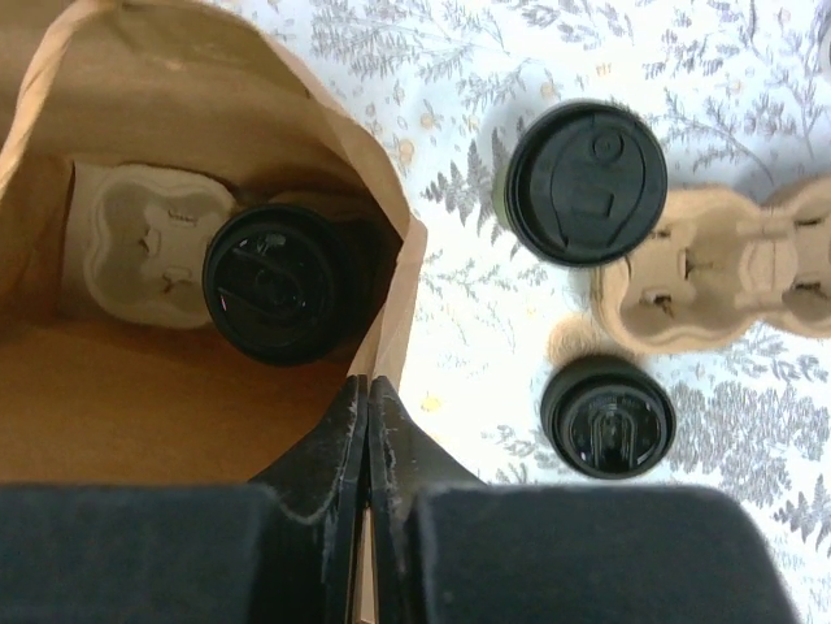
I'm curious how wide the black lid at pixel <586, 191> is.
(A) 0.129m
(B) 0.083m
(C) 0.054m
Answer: B
